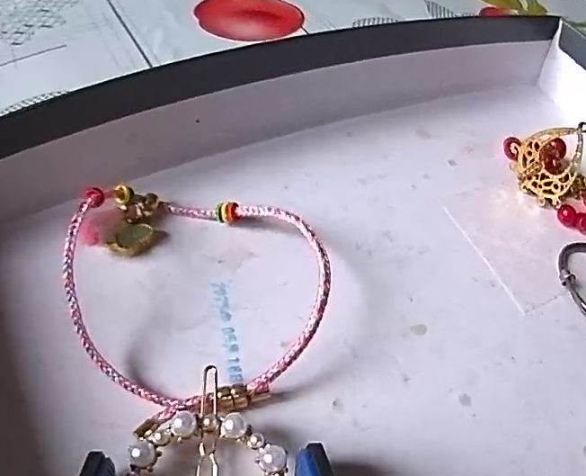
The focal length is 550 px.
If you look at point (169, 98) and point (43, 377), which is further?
point (169, 98)

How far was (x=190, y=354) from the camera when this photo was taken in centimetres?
14.1

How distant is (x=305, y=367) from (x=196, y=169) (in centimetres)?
7.9

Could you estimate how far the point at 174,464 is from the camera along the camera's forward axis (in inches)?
4.66

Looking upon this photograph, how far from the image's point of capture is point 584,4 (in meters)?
0.375

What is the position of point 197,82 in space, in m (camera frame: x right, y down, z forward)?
(-0.029, -0.049, 0.168)

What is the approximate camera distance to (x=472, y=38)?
0.710 feet

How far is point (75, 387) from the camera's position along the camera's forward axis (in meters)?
0.130

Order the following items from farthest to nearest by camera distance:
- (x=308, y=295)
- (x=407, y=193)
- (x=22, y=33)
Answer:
1. (x=22, y=33)
2. (x=407, y=193)
3. (x=308, y=295)

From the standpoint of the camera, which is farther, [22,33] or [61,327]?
[22,33]

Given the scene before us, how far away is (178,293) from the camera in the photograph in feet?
0.499

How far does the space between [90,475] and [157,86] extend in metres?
0.114

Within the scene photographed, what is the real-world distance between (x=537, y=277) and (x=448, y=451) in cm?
7.2

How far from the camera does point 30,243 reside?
15.7 centimetres

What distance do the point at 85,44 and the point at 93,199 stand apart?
12.7 cm

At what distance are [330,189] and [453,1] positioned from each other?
20.9 cm

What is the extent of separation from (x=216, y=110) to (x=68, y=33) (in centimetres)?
12.6

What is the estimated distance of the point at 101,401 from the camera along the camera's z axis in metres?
0.129

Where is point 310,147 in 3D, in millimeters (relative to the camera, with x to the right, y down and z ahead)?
(7, -33, 198)

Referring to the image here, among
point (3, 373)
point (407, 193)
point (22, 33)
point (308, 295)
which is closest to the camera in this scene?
point (3, 373)

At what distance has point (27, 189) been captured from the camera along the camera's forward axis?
15.7cm

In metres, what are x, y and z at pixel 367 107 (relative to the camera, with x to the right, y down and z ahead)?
(0.030, -0.051, 0.213)
